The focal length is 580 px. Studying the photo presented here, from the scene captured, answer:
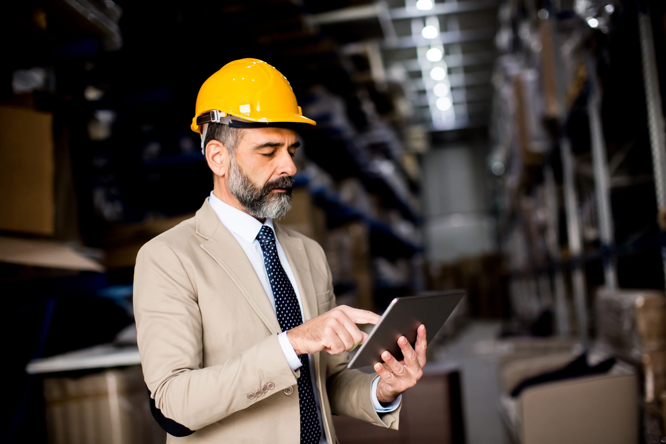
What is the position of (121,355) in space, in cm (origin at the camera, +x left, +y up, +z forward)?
(93, -59, 254)

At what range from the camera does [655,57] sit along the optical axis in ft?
10.8

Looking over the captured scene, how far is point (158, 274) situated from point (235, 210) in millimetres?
312

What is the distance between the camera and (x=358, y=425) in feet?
11.4

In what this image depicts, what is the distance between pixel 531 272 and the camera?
29.2 ft

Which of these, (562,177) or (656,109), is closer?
(656,109)

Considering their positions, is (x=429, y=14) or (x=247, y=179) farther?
(x=429, y=14)

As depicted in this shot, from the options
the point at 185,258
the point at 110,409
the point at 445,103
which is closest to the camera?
the point at 185,258

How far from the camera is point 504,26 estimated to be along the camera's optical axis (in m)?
9.59

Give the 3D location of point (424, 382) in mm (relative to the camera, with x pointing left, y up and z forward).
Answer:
(-566, -989, 3568)

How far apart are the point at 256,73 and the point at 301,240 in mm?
528

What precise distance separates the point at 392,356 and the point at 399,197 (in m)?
9.79

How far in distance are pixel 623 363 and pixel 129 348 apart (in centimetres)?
270

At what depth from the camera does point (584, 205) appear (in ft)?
18.8

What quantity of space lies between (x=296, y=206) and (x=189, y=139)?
3.25 feet

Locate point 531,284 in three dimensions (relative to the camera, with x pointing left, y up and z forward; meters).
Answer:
(-3.54, -1.11, 10.34)

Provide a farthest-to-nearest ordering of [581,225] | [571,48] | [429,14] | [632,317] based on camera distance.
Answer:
[429,14] > [581,225] > [571,48] > [632,317]

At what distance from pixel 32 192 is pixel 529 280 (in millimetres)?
9291

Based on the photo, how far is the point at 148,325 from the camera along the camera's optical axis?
140cm

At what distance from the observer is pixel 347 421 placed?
3494 mm

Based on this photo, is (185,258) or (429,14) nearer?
(185,258)

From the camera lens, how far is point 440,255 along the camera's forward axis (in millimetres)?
18188

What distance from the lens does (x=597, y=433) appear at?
112 inches
